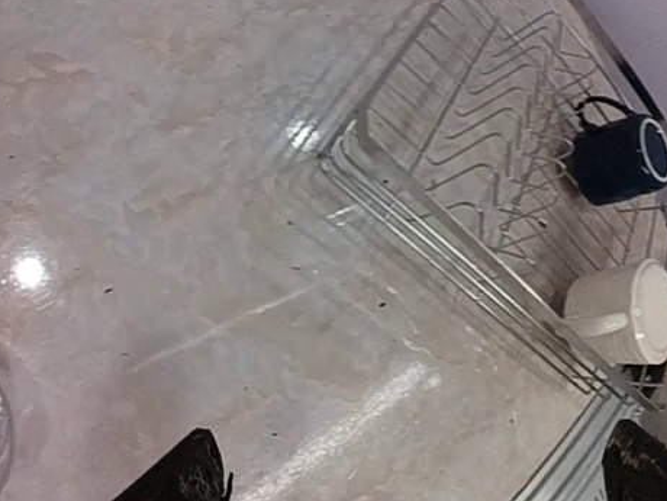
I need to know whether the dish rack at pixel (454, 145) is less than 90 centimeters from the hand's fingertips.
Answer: Yes.
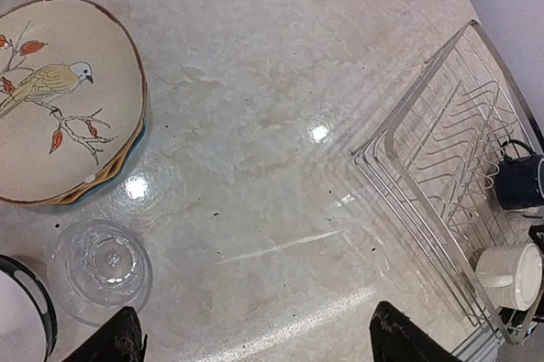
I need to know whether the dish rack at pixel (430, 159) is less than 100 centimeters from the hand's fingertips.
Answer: Yes.
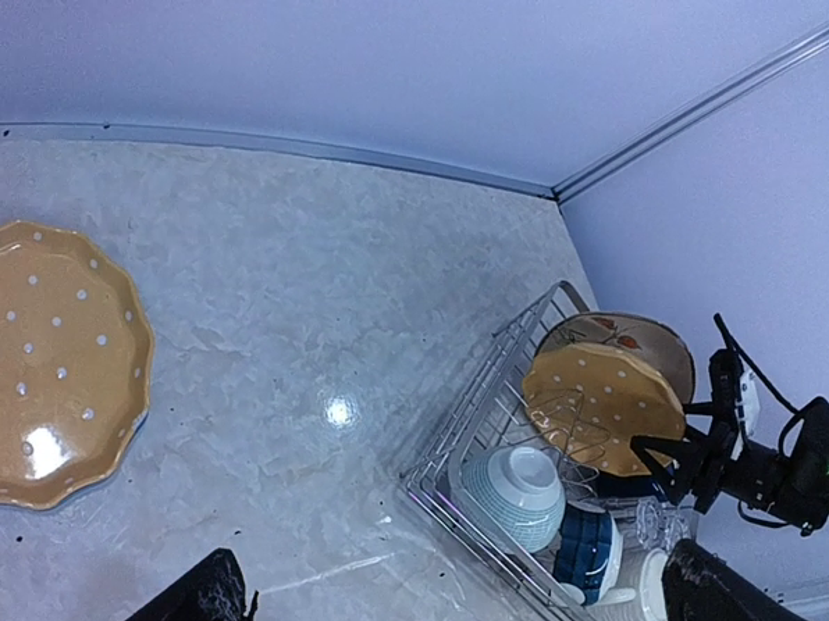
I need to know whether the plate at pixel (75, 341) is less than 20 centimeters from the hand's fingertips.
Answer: No.
